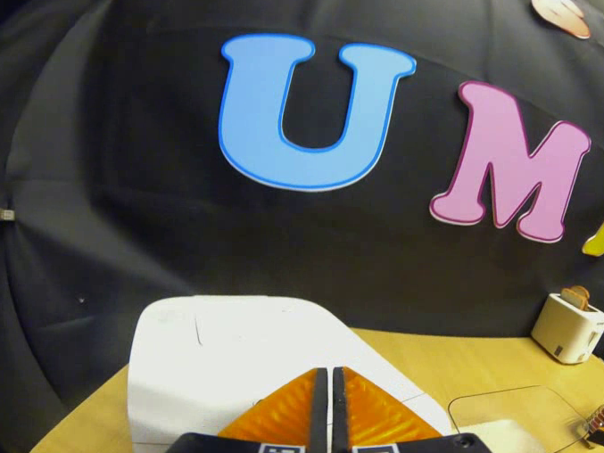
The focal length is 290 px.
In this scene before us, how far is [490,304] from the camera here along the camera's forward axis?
54.9 cm

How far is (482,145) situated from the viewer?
16.19 inches

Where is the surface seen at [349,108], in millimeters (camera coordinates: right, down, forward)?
(72, -220, 425)

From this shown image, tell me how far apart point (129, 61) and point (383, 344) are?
2.891 ft

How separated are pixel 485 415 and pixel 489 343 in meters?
0.313

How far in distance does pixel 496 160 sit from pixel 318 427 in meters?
0.529

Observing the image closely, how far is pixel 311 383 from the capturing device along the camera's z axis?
0.117m

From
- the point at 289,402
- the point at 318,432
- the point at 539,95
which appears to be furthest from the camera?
the point at 539,95

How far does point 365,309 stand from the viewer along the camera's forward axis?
1.903 ft

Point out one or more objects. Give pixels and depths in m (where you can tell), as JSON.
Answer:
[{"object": "rice tub", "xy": [515, 426], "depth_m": 0.249}, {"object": "white rice cooker", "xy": [225, 369]}]

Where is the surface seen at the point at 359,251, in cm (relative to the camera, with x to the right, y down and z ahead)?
(10.7, 5.2, 52.4)

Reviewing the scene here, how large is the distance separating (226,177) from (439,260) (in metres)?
0.443

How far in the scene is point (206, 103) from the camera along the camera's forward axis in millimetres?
434

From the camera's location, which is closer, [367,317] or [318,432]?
[318,432]

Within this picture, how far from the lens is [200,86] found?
42.3 centimetres

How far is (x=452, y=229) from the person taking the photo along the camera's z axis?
0.485m

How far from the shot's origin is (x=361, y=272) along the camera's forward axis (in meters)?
0.544

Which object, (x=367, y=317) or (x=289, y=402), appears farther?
(x=367, y=317)
